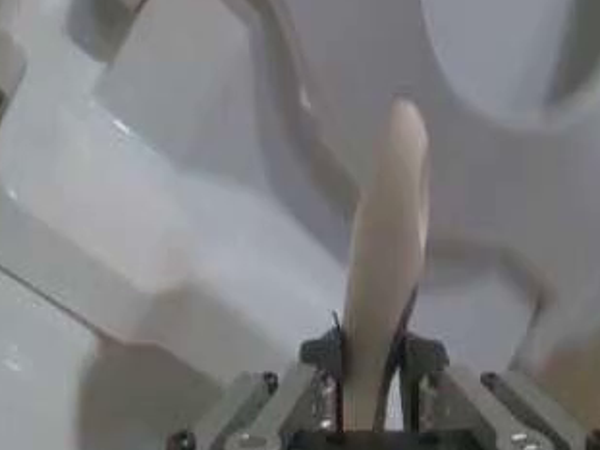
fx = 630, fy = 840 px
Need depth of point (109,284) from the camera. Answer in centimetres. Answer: roughly 29.6 centimetres
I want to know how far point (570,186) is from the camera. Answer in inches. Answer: roughly 15.8 inches
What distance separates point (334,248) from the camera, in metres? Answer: roughly 0.403 metres
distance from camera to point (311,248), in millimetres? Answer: roughly 394 millimetres
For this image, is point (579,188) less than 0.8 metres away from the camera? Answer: yep
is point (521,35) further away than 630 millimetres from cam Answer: nope
